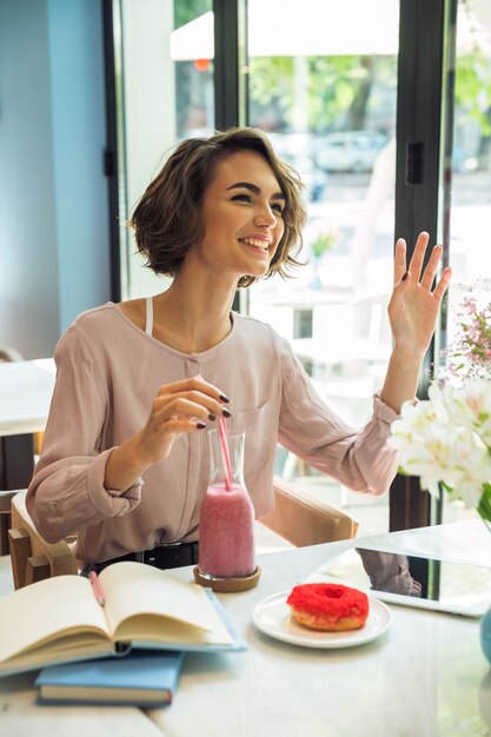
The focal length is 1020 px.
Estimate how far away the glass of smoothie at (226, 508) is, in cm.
136.8
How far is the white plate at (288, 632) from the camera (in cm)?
122.6
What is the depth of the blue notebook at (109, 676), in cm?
105.6
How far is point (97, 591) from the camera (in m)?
1.236
